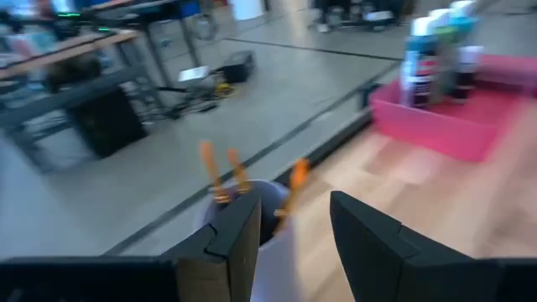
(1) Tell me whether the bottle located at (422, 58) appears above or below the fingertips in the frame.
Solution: above
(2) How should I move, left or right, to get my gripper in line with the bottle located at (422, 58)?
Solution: right
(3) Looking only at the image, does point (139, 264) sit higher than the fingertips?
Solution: no
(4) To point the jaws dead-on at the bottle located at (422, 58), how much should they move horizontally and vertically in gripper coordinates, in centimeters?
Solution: 23.7 cm to the right / 5.1 cm up
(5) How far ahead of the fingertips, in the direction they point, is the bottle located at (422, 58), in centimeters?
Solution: 37.4 cm
